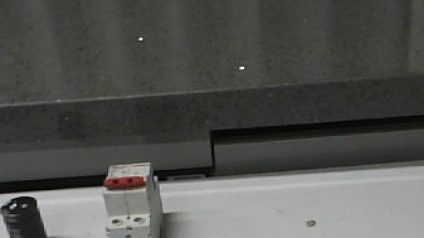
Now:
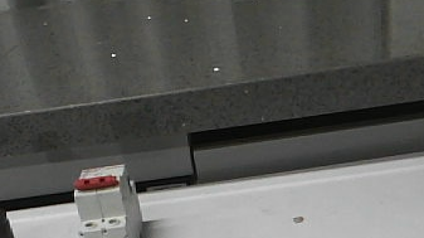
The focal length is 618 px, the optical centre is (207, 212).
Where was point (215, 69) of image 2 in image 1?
[241, 68]
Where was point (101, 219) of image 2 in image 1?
[126, 216]
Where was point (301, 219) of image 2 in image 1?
[313, 223]
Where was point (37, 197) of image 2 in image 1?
[62, 178]
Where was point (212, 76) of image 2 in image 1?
[237, 75]
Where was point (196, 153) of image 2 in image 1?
[217, 147]
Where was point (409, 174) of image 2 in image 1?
[419, 182]
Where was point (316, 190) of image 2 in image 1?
[329, 193]
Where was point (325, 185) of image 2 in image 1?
[338, 188]
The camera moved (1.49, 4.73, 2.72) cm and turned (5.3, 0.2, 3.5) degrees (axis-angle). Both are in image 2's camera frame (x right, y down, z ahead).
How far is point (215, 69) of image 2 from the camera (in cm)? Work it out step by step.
Match in image 1: (241, 68)
Lens distortion: small
With the camera's turn undone = (241, 68) rotated by (-5.3, -0.2, -3.5) degrees = (231, 125)
Disparity in y = 125 - 69 = 56 px
Pixels from centre = 125 - 212 = -87 px
Depth = (focal length · move down - pixels from centre · move ahead) / disparity = (618 · 4.73 - (-87) · 2.72) / 56 = (2923.14 - (-236.64)) / 56 = 3159.78 / 56 = 56.4 cm
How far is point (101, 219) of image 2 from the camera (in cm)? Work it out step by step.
Match in image 1: (126, 216)
Lens distortion: small
With the camera's turn undone = (126, 216) rotated by (-5.3, -0.2, -3.5) degrees = (126, 278)
Disparity in y = 278 - 219 = 59 px
Pixels from centre = 278 - 212 = 66 px
Depth = (focal length · move down - pixels from centre · move ahead) / disparity = (618 · 4.73 - 66 · 2.72) / 59 = (2923.14 - 179.52) / 59 = 2743.62 / 59 = 46.5 cm
